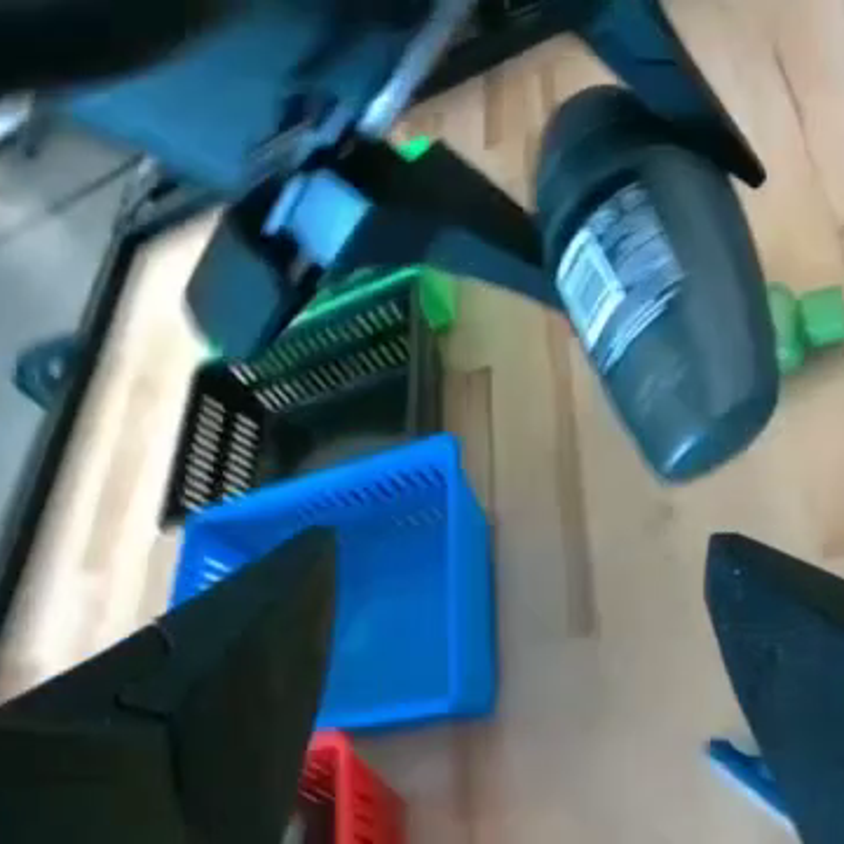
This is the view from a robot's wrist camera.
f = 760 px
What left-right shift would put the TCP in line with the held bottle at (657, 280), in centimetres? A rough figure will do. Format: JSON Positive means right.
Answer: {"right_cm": 3}
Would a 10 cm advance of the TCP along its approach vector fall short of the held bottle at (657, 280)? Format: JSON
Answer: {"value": false}
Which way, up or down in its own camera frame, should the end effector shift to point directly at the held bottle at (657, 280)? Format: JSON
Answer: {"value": "up"}
